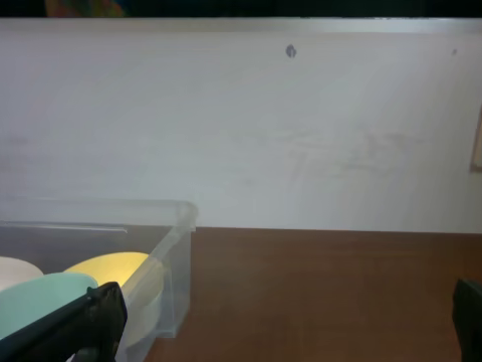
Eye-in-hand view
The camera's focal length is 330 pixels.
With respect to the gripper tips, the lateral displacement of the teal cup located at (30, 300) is 7.9 inches to the left.
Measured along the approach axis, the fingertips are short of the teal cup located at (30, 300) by 4.7 inches.
